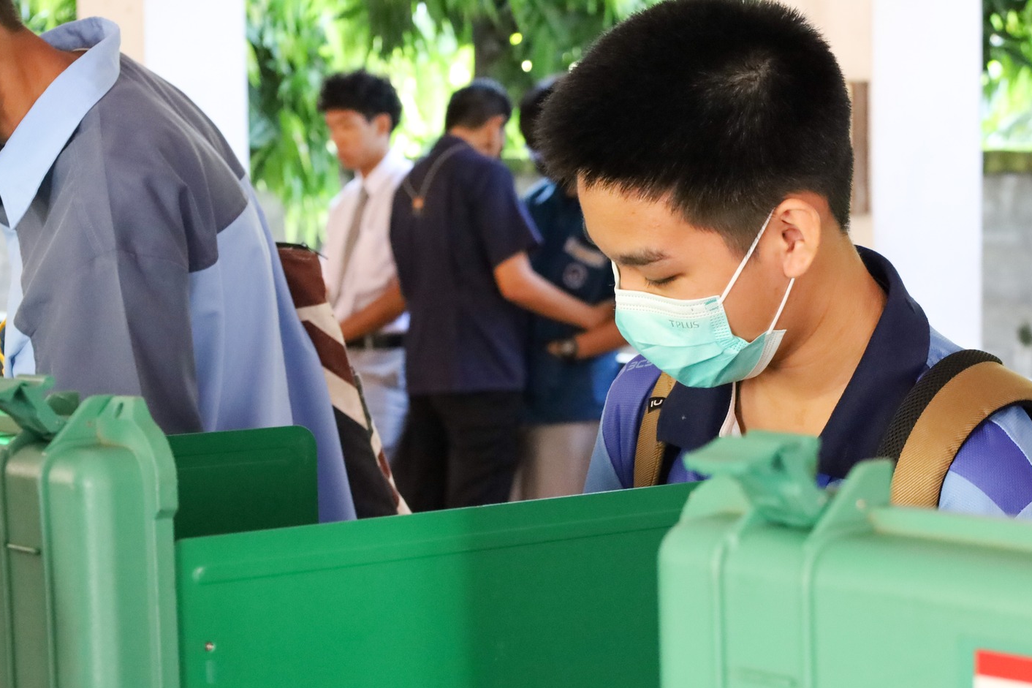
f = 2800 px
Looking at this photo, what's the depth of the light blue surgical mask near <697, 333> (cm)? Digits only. 203
